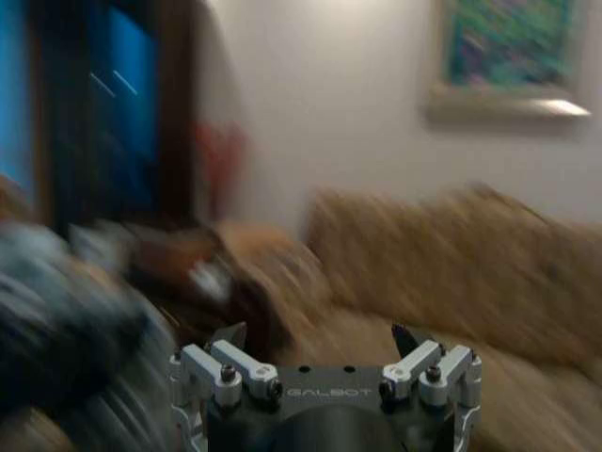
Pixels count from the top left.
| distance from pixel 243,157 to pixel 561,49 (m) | 2.0 |
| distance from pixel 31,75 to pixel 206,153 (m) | 2.0 |
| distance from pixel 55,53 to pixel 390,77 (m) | 2.8 |
